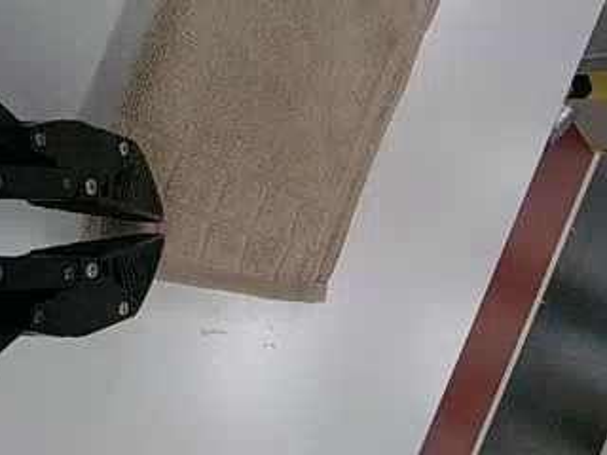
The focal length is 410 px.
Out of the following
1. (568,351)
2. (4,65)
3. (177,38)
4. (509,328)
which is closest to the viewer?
(4,65)

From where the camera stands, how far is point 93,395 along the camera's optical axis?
22.4 centimetres

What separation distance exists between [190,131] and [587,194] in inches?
126.91

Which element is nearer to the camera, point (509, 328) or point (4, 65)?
point (4, 65)

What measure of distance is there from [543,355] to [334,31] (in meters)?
3.471

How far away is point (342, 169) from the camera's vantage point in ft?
0.927

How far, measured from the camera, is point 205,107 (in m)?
0.216

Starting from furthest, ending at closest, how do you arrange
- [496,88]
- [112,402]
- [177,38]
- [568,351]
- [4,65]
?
[568,351], [496,88], [112,402], [177,38], [4,65]

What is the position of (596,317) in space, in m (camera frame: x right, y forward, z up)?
(2.582, 3.607, -0.794)

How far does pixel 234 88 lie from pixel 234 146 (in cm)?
3.1

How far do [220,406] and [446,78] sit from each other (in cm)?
30.9

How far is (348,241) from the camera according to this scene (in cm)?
31.8

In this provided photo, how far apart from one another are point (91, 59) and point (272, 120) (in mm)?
96

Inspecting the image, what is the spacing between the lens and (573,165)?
98.72 inches

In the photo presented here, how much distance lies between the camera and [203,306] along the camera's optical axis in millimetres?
253

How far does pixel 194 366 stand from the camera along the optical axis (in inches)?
10.21

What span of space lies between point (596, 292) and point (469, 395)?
5.972 feet

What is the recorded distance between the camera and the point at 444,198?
380 millimetres

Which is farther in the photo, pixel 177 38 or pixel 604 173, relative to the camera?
pixel 604 173

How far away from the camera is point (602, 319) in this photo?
3.723 metres

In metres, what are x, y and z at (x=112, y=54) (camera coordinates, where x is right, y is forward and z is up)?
(-0.090, 0.192, 0.082)

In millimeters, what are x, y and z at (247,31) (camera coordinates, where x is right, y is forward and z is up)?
(-30, 219, 105)

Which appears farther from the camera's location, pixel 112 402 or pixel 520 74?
pixel 520 74
